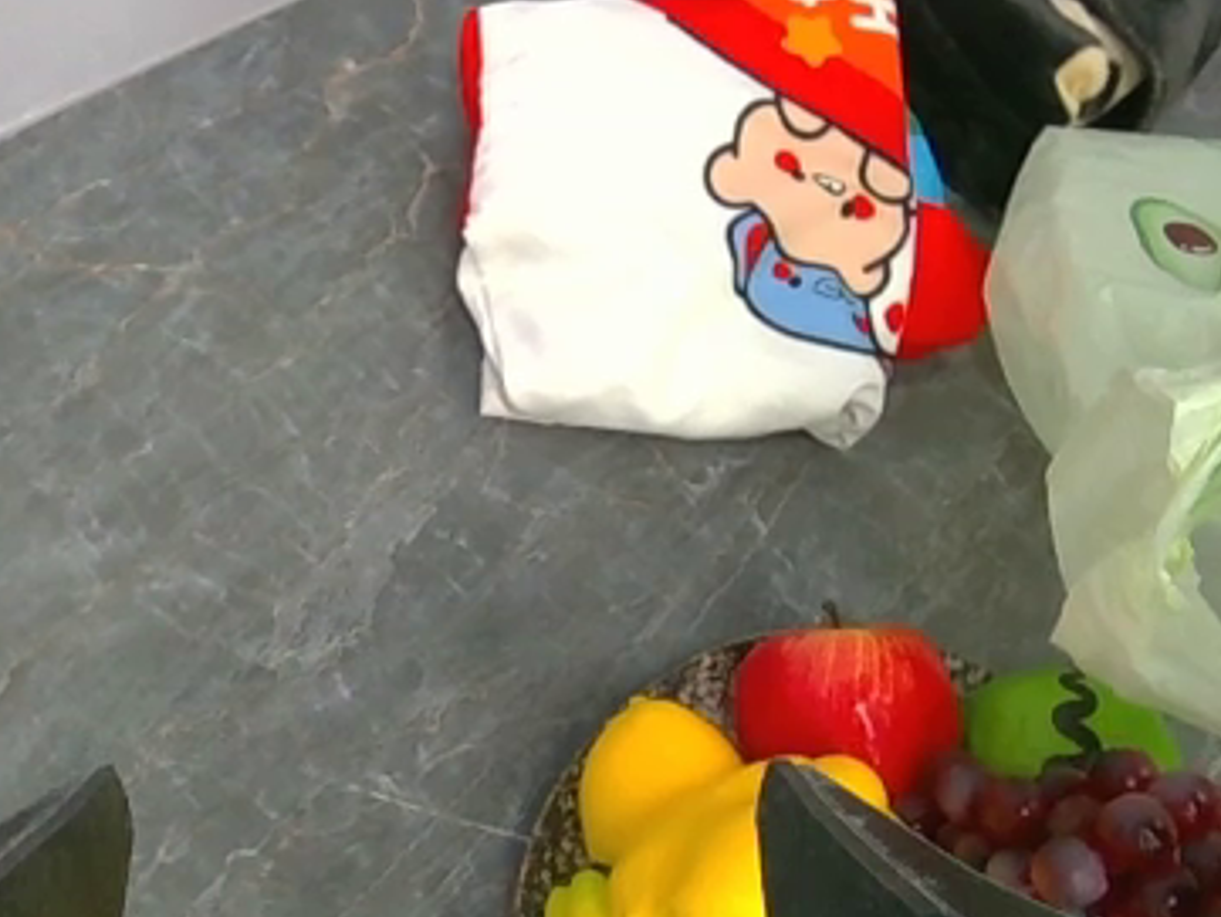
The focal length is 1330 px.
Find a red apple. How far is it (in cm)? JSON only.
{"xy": [837, 688], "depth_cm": 45.8}
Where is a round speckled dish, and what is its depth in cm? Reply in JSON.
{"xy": [695, 681], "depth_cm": 51.6}
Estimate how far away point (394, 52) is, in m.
0.617
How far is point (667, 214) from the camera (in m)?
0.537
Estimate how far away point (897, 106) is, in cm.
57.2
